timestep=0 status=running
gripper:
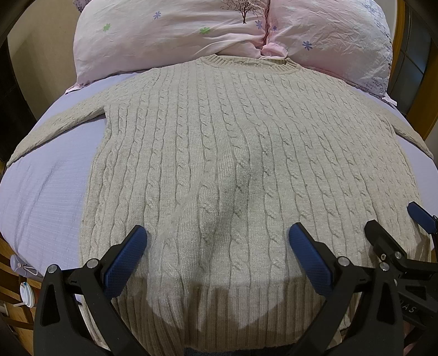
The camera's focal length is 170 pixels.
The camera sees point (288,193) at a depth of 13 cm.
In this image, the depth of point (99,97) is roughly 27 cm.
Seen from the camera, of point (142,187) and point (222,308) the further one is point (142,187).
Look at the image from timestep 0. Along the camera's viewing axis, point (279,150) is 16 cm out.
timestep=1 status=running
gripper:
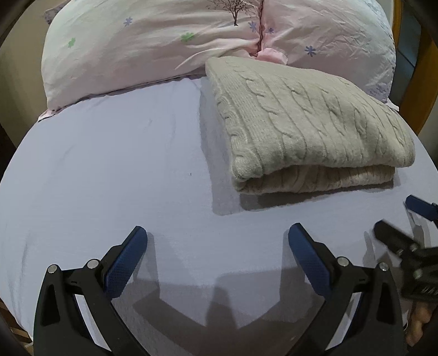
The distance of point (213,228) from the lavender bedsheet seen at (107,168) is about 11 cm.
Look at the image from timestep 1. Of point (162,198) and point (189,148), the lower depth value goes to point (162,198).
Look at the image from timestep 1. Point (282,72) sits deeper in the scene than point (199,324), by 6 cm.
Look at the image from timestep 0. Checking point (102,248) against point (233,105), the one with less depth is point (102,248).
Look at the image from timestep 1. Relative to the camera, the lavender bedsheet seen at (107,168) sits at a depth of 14 cm.
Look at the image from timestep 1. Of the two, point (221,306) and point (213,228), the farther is point (213,228).
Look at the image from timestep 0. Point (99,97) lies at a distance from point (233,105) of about 28 cm.
